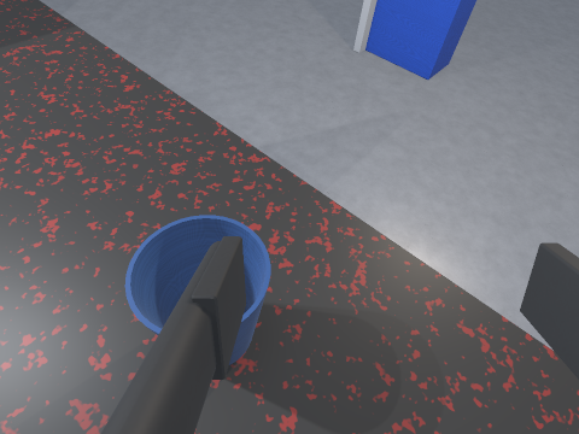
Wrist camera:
How far must the arm move sideways so the gripper is aligned with the cup near (177, 264)?
[a] right by 12.5 cm [b] left by 12.5 cm
=> [b] left by 12.5 cm
Quick one: fingertip distance to the point at (472, 402)?
[a] 25.1 cm [b] 35.5 cm
=> [a] 25.1 cm
Quick check: fingertips to the cup near (177, 264), along the approach axis, how far?
[a] 24.1 cm [b] 13.0 cm
=> [b] 13.0 cm
teleop check: sideways distance from claw to the point at (44, 312)?
[a] left by 25.4 cm [b] right by 25.4 cm
=> [a] left by 25.4 cm
Determine the axial distance between the fingertips and the point at (44, 312).
[a] 7.5 cm [b] 14.4 cm
=> [b] 14.4 cm
